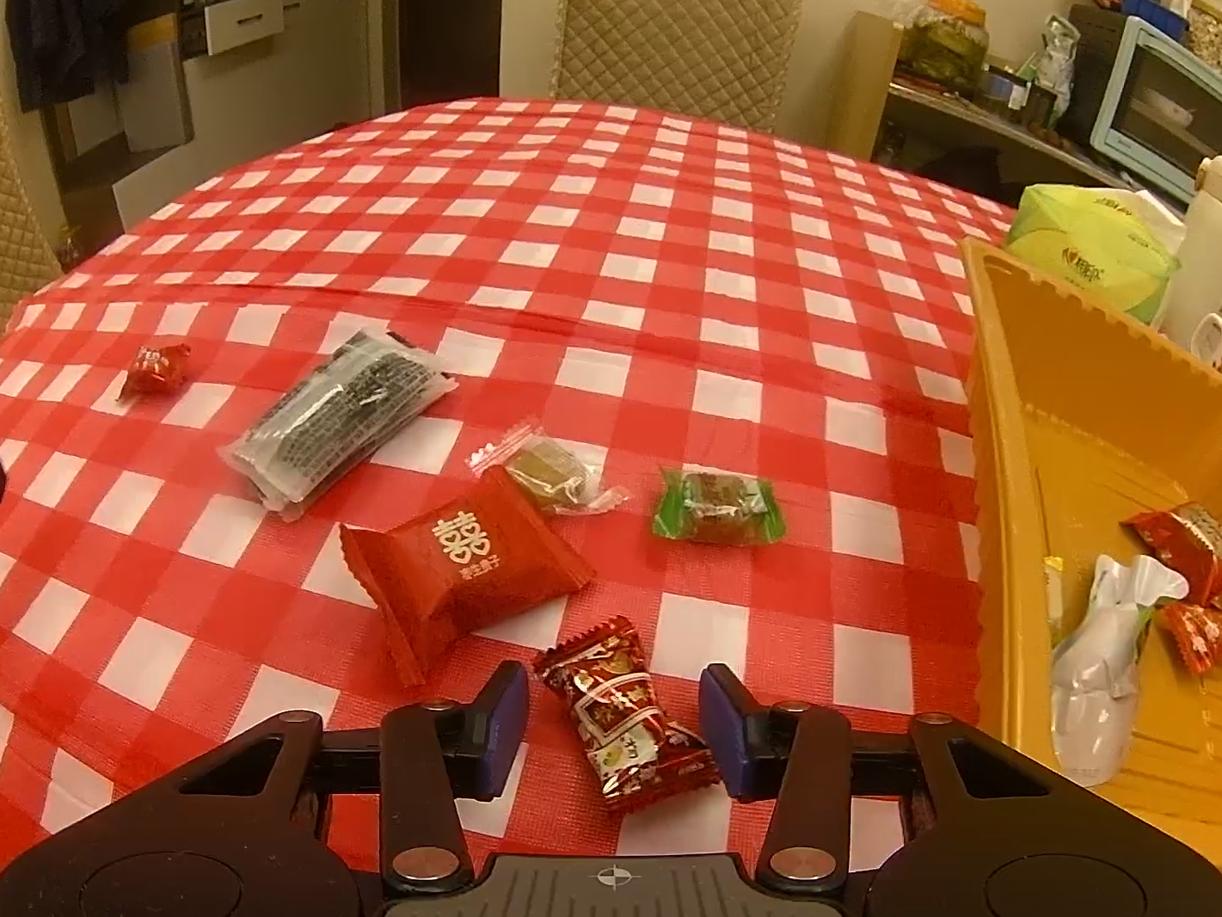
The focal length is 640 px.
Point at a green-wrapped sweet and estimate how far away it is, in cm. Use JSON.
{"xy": [718, 506], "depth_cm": 20.2}
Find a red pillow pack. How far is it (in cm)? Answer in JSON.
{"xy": [457, 563], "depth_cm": 16.6}
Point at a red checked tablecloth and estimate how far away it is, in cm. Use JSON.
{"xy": [617, 211], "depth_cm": 37.7}
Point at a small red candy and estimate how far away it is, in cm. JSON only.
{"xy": [154, 369], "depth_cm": 23.0}
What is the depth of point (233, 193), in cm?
39.6
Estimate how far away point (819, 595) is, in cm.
19.9
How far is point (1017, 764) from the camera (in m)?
0.07
